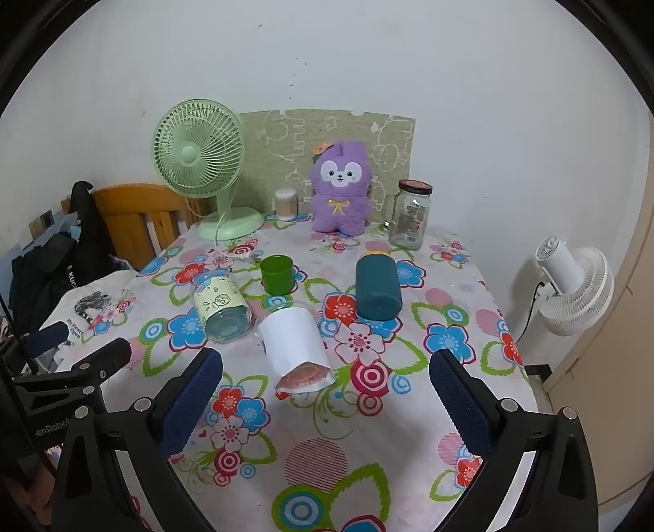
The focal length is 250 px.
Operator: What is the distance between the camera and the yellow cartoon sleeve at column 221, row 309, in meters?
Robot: about 0.279 meters
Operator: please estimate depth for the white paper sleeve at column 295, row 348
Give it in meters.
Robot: about 0.232 meters
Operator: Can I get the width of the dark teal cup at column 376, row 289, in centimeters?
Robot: about 6.3 centimeters
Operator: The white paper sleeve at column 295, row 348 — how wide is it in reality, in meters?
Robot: about 0.058 meters
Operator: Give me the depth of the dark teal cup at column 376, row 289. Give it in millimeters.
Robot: about 334 millimeters
